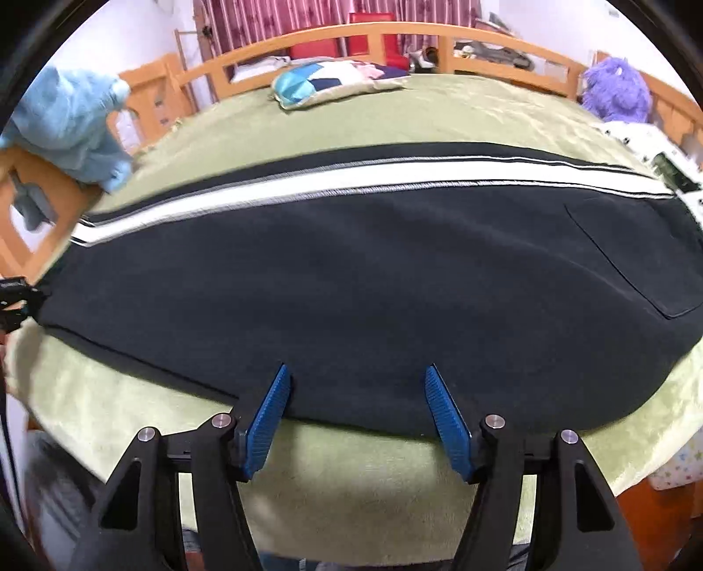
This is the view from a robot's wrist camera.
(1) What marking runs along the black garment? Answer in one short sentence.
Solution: A white stripe runs along its length.
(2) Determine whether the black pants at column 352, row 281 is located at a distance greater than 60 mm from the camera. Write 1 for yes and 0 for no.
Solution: 1
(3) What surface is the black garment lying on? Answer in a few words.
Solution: A bed with a pale green cover
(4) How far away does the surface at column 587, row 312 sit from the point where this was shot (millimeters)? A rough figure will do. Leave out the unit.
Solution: 122
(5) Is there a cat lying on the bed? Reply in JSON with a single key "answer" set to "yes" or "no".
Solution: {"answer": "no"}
